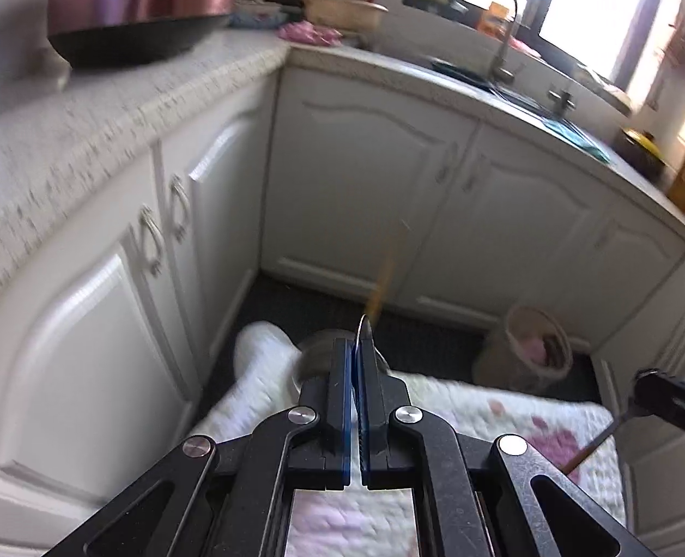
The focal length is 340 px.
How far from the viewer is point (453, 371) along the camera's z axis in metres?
1.044

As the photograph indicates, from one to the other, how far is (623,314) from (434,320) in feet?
2.546

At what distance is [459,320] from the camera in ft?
3.566

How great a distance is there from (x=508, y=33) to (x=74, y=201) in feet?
3.932

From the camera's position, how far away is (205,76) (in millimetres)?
332

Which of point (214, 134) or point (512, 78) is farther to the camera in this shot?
point (512, 78)

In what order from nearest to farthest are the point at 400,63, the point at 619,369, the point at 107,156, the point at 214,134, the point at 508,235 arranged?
the point at 107,156 < the point at 214,134 < the point at 400,63 < the point at 508,235 < the point at 619,369

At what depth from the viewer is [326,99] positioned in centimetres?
66.7

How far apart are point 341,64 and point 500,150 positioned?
1.318 ft

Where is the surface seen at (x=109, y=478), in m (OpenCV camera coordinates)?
(-0.331, 0.285, 0.326)

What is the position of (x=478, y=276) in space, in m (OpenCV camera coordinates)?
(0.410, -0.006, 0.955)

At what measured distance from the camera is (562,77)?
876 mm

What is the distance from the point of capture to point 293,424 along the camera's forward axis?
0.077 metres

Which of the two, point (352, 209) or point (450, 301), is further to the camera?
point (450, 301)

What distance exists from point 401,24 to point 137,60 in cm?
96.5

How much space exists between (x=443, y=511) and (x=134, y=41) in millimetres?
532

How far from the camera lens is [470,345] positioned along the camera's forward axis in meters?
1.127

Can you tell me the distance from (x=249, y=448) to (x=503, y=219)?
2.885ft

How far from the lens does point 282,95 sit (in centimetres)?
67.1

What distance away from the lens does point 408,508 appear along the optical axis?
0.976ft

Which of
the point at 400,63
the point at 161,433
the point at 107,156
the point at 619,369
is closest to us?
the point at 107,156

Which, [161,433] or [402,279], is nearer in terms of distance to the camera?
[161,433]

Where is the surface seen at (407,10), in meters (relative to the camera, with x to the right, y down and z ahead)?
(0.224, -0.939, 0.885)
